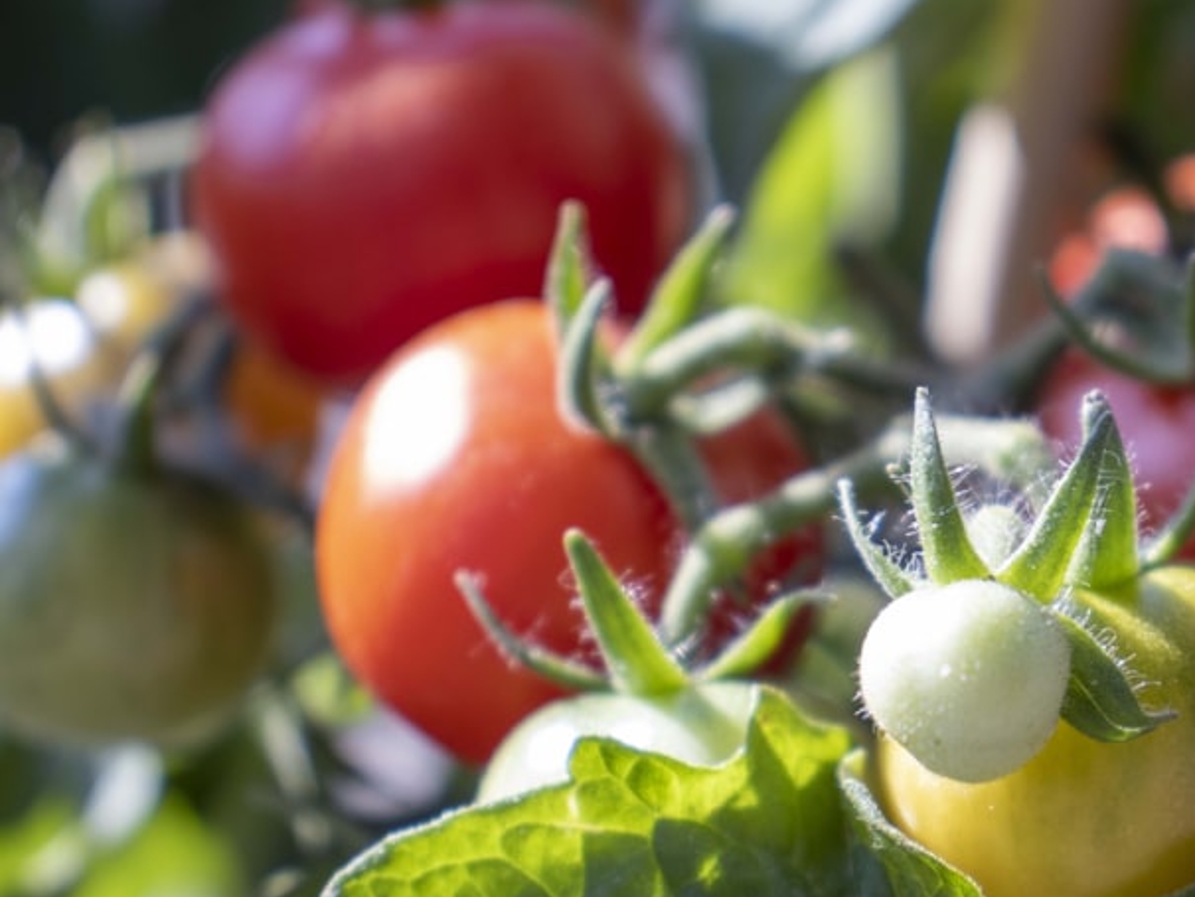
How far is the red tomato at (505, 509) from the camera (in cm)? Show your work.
Endpoints: (429, 740), (768, 410)
Real size ≈ 3.1 cm
Size in the image = √((768 - 429)² + (740 - 410)²) = 473 px
Focal length ≈ 4190 px
Depth = focal length · real size / size in the image = 4190 · 3.1 / 473 = 27.5 cm
